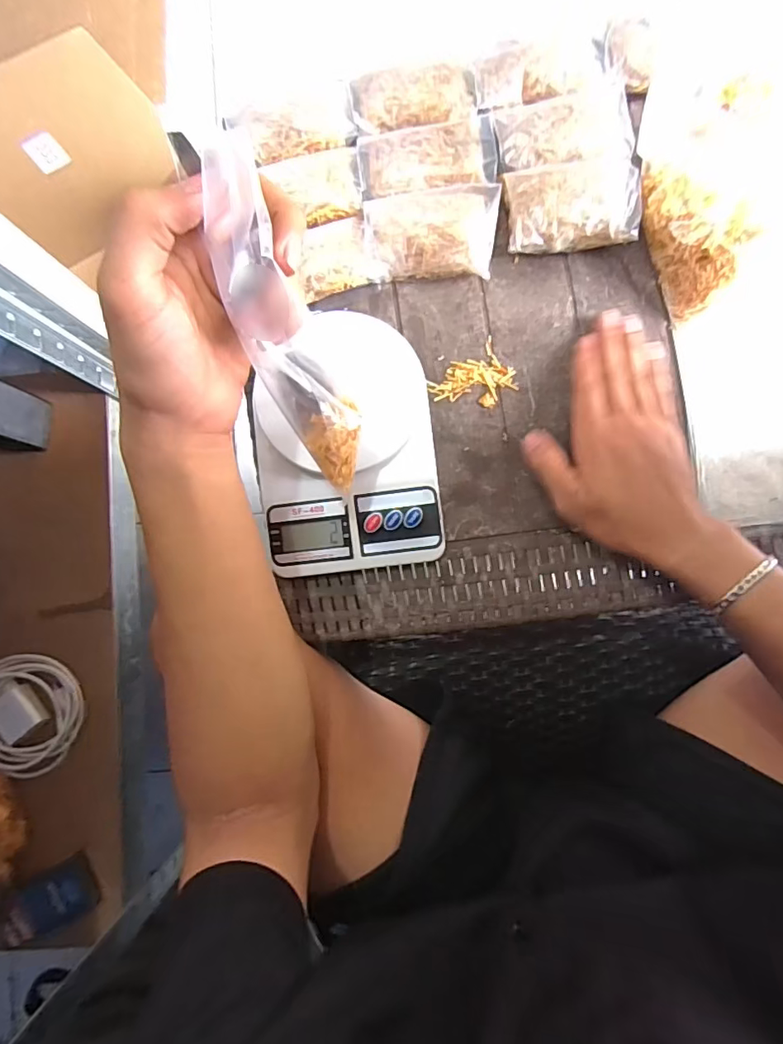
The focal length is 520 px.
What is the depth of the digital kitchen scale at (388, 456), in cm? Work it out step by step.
Edges: (345, 310), (345, 572)
Real size ≈ 18.9 cm
Size in pixels = 572 - 310 = 262 px
Depth = focal length · real size / size in pixels = 520 · 18.9 / 262 = 37.5 cm
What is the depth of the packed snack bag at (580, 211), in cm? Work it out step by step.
Edges: (507, 218), (640, 195)
Real size ≈ 10.0 cm
Size in pixels = √((640 - 507)² + (218 - 195)²) = 135 px
Depth = focal length · real size / size in pixels = 520 · 10.0 / 135 = 38.5 cm
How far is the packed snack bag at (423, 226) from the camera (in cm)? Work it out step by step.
Edges: (363, 229), (496, 229)
Real size ≈ 10.0 cm
Size in pixels = 496 - 363 = 133 px
Depth = focal length · real size / size in pixels = 520 · 10.0 / 133 = 39.1 cm
